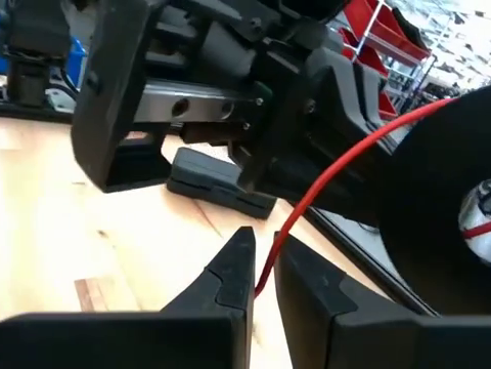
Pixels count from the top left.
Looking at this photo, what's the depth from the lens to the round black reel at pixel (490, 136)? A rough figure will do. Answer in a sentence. Along the camera's viewing axis, the round black reel at pixel (490, 136) is 0.08 meters out.
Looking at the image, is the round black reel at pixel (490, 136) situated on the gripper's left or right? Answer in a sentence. Measured against the claw, the round black reel at pixel (490, 136) lies right.
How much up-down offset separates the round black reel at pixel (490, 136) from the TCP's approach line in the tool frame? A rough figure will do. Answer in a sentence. The end-effector-frame vertical offset from the gripper line to the round black reel at pixel (490, 136) comes out to 0.04 meters up.
